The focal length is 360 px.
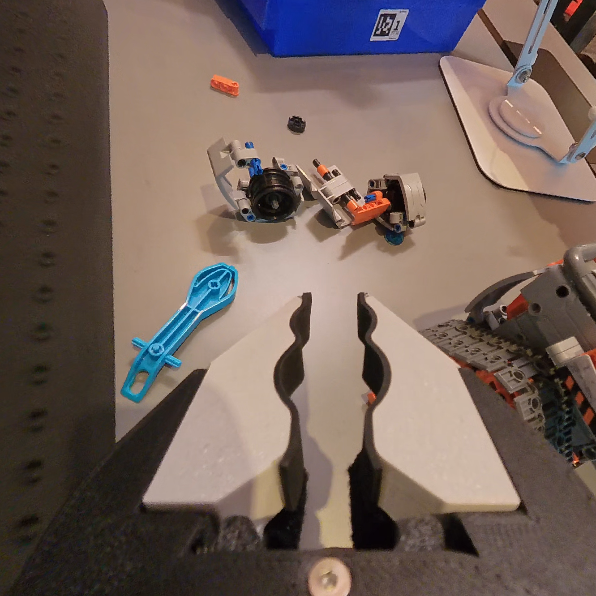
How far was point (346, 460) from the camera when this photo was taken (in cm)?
19.8

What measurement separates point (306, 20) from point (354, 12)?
53 millimetres

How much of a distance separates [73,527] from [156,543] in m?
0.01

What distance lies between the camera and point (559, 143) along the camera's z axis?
16.62 inches

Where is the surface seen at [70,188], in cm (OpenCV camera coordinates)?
(-13.1, -6.2, 23.6)

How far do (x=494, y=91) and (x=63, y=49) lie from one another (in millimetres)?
451

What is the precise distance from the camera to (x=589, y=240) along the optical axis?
1.154 feet

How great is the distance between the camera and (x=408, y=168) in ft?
1.14

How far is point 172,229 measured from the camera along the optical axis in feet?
0.85

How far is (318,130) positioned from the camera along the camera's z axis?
34.7cm

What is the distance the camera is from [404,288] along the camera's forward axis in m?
0.27

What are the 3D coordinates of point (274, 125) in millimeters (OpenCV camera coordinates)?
(-17, -148, 337)

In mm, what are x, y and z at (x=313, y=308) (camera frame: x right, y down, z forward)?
(13, 9, 248)

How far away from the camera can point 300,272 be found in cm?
26.1

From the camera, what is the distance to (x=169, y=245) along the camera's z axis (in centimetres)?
25.2
